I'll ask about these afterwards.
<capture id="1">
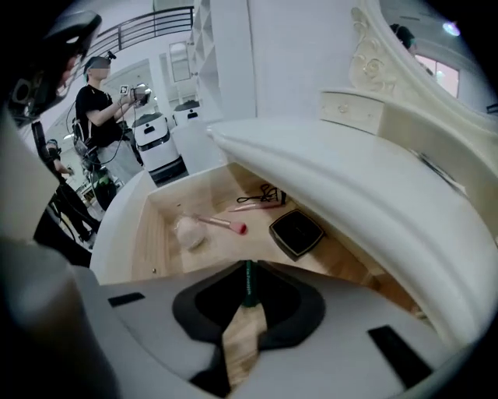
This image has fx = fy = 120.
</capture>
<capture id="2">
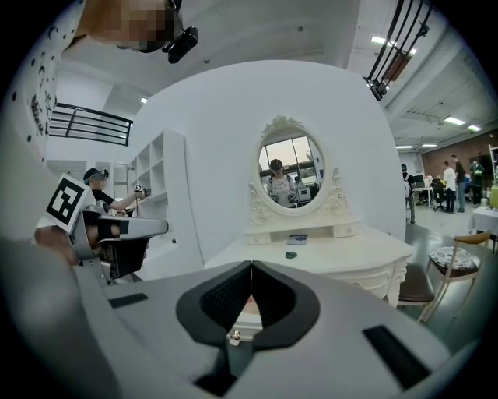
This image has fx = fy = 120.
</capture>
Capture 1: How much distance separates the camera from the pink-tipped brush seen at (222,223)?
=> Its depth is about 19.5 cm.
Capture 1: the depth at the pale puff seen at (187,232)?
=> It's 15.9 cm away.
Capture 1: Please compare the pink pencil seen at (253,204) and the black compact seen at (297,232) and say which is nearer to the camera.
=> The black compact sits closer.
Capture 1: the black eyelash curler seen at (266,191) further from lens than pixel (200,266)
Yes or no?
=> Yes.
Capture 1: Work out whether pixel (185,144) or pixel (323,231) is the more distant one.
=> Pixel (185,144) is deeper.
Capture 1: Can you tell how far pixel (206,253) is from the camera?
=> Looks like 16.3 cm.
